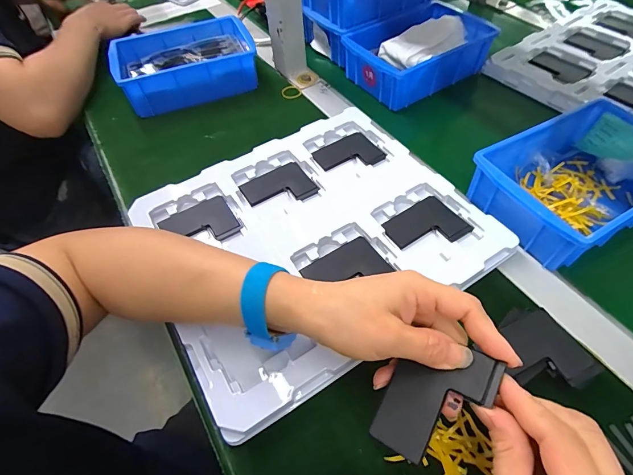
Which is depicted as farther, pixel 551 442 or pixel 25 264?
pixel 25 264

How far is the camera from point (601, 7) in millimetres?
641

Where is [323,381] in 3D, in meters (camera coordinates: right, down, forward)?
(0.006, 0.117, 0.289)

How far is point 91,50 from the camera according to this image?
0.522m

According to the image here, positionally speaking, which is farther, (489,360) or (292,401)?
(292,401)

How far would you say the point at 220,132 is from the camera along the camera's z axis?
1.652ft

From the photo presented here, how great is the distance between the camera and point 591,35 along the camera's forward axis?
59.3 centimetres

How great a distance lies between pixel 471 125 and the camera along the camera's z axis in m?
0.605

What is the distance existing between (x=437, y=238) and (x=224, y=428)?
262mm

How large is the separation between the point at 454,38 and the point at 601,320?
42.6cm

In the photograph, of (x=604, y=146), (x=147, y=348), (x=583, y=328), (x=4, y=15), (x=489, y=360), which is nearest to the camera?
(x=489, y=360)

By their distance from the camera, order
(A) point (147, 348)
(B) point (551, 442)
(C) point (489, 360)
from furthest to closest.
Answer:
1. (A) point (147, 348)
2. (C) point (489, 360)
3. (B) point (551, 442)

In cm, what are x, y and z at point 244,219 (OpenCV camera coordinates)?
(-7.9, -2.0, 39.2)

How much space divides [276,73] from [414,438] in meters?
0.554

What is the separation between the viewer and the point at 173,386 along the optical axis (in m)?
1.036

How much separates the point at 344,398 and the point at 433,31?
0.531 m

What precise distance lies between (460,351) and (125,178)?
44.0 cm

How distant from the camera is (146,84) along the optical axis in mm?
490

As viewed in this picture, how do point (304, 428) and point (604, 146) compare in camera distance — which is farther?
point (604, 146)

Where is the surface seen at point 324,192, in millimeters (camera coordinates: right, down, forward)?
(9, -51, 411)

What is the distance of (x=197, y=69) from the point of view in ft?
1.643

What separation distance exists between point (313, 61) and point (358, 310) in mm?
542

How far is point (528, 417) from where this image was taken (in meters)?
0.191
